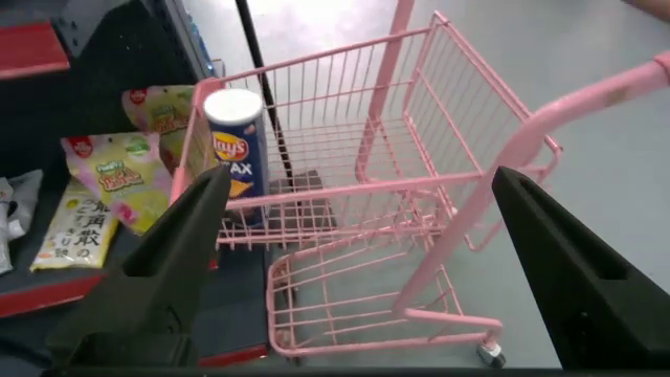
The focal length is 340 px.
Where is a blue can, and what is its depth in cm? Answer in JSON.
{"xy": [233, 105], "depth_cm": 40.4}
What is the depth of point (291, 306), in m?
0.99
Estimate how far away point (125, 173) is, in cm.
57.5
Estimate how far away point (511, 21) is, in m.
2.23
